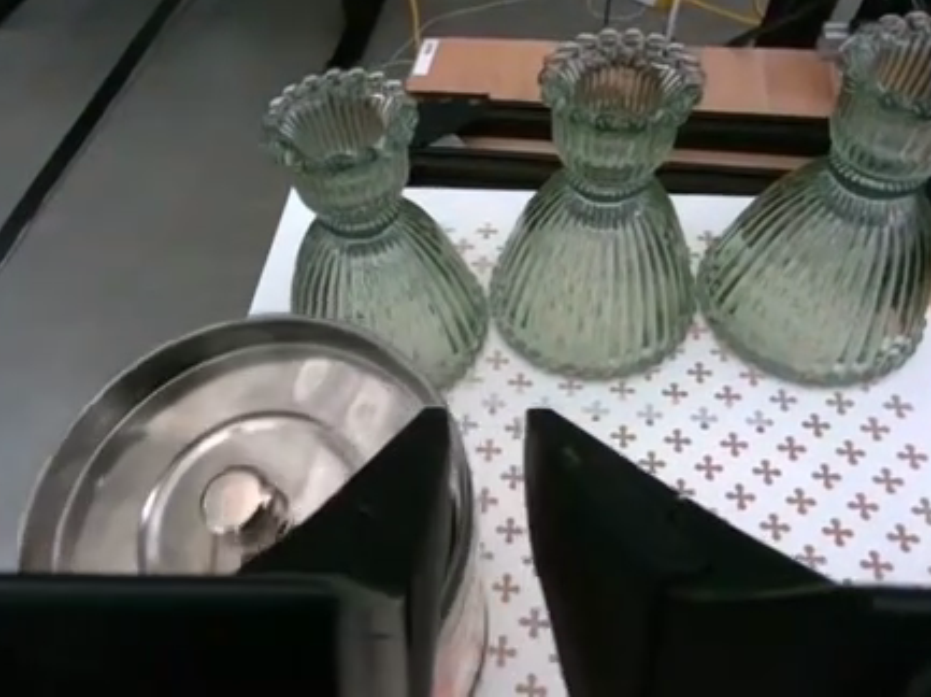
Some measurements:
Query: What's the lateral misalignment of the round silver-lidded tin at (x=252, y=504) relative to the jaws? In centimeters, please. No need to be exact.
Result: Left: 4 cm
Query: In the image seen by the wrist camera, must the arm shift upward or downward to aim at the round silver-lidded tin at (x=252, y=504)?
Result: Down
